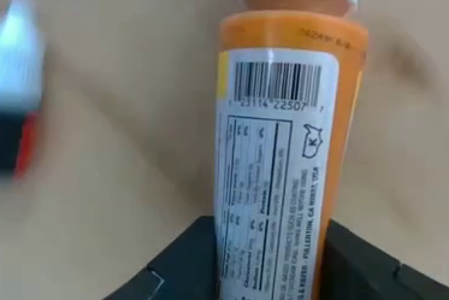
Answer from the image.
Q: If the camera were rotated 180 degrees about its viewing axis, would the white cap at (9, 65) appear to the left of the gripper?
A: No
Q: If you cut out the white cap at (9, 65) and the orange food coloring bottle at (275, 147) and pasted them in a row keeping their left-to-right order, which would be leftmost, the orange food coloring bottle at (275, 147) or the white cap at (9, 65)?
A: The white cap
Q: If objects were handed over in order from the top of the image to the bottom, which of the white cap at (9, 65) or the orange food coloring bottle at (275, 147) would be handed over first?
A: The white cap
